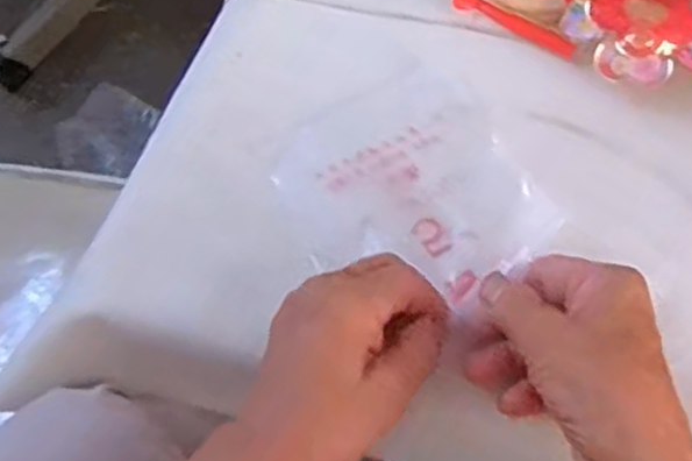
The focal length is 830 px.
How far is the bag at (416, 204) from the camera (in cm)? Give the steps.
Edge pixels: (322, 108), (463, 309)
True size ≈ 13.6 cm
Apparent size = √((463 − 322)² + (309 − 108)²) = 246 px
Distance = focal length × true size / apparent size = 830 × 13.6 / 246 = 45.9 cm
